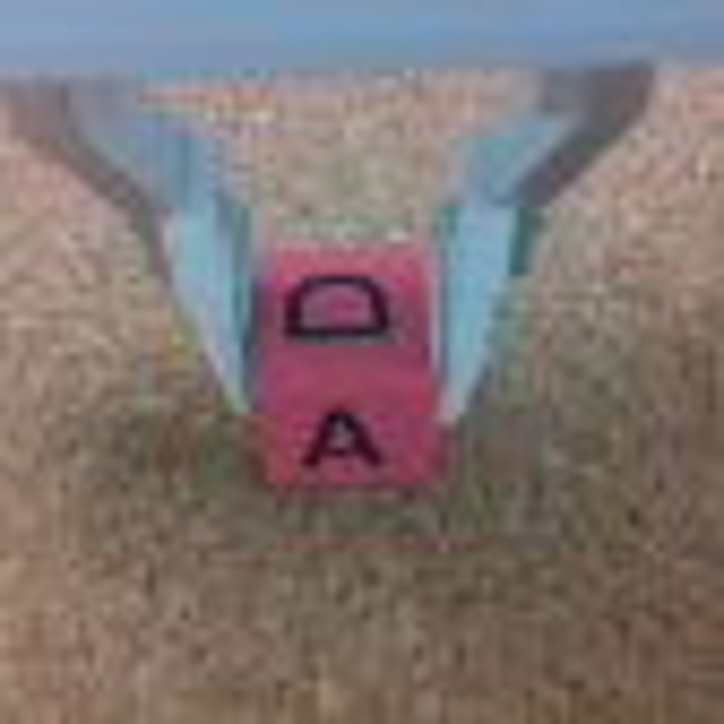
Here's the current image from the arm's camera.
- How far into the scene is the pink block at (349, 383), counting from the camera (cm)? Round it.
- 17 cm.
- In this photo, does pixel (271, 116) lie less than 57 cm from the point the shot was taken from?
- Yes.
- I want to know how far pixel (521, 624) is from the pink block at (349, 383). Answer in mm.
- 57 mm.
